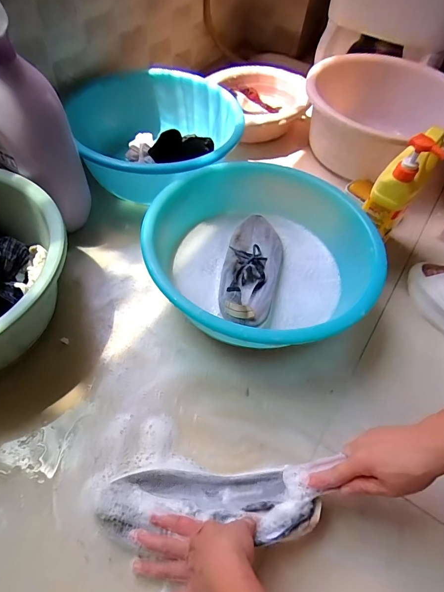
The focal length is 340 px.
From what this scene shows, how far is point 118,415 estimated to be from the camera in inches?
19.10

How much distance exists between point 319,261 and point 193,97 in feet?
1.616

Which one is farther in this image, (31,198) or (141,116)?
(141,116)

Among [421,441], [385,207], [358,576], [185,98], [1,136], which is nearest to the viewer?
[421,441]

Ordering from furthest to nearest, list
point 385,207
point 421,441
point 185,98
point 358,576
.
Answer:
point 185,98 > point 385,207 > point 358,576 > point 421,441

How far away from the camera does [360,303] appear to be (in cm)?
49.5

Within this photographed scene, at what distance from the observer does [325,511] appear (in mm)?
437

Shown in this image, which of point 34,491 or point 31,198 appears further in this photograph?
point 31,198

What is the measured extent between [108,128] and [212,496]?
2.592ft

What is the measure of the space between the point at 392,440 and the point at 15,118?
2.196ft

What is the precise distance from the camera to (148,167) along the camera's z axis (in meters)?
0.630

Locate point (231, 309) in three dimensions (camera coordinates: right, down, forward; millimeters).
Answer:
(14, 23, 525)

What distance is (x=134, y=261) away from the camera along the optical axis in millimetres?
667

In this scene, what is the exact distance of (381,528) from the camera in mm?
435

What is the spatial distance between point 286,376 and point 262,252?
232 millimetres

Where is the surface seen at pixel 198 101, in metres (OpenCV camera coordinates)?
(-0.057, -0.441, 0.827)

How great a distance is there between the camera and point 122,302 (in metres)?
0.610

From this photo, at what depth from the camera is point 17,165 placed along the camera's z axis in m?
0.550

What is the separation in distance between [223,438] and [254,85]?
91.5cm

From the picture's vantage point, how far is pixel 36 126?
54.3cm

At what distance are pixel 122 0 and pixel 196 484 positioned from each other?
940mm

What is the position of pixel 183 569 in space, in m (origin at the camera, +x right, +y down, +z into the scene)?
(-0.045, 0.319, 0.367)

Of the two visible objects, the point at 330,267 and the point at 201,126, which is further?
the point at 201,126
